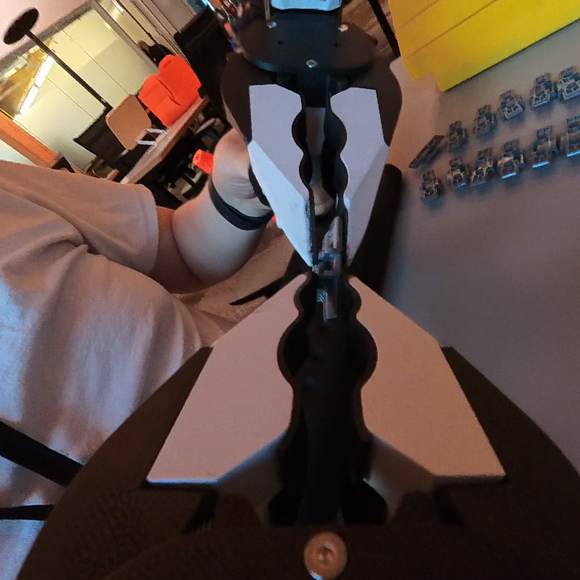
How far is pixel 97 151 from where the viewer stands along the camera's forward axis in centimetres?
296.8

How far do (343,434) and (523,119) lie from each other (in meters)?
0.26

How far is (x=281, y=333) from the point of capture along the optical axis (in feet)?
0.33

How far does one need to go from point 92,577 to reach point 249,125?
0.17 m

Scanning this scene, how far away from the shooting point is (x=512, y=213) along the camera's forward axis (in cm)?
21.3

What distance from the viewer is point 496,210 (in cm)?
22.3

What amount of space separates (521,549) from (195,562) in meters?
0.05

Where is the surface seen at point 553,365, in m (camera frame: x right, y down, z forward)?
(0.120, 0.034, 0.147)

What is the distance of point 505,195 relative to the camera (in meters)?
0.23

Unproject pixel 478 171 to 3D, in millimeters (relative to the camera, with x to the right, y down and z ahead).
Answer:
(137, -85, 246)

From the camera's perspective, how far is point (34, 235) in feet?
1.04

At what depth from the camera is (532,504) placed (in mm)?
54

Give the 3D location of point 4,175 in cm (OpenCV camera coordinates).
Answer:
(-24.6, -10.0, 35.6)

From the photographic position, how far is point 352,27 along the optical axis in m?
0.21

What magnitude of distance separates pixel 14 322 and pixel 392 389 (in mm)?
283

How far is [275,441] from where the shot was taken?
0.229ft

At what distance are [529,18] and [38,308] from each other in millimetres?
453
